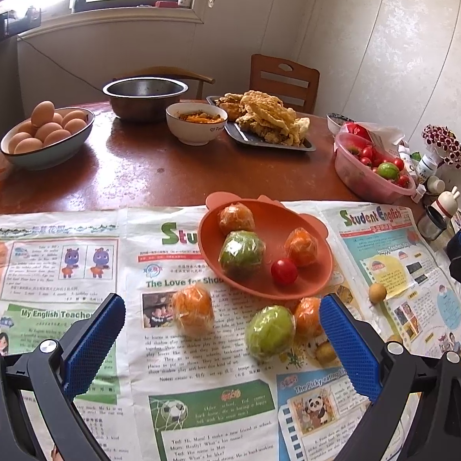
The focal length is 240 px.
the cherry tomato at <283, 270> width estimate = 2.8 centimeters
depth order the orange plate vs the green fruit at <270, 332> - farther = the orange plate
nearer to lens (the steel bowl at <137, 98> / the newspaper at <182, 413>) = the newspaper
